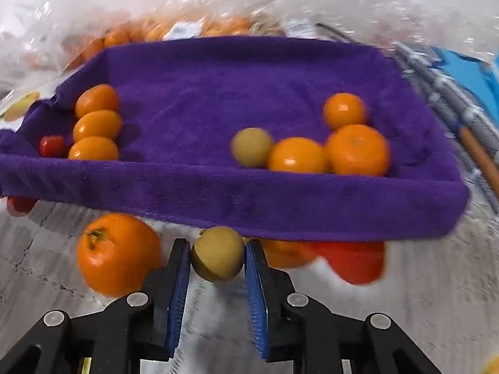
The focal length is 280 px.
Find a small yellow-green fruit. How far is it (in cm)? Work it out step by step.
Pixel: (218, 259)
Edges: (218, 227), (218, 281)
Size in the image = 281 - 227 = 54 px
Actual size ≈ 2.3 cm
Depth = focal length × actual size / size in the image = 280 × 2.3 / 54 = 11.9 cm
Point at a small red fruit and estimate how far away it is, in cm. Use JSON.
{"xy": [52, 145], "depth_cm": 19.3}
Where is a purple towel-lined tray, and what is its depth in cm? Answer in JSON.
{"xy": [302, 213], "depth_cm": 13.2}
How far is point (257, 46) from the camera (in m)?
0.27
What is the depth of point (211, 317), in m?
0.12
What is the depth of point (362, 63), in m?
0.24
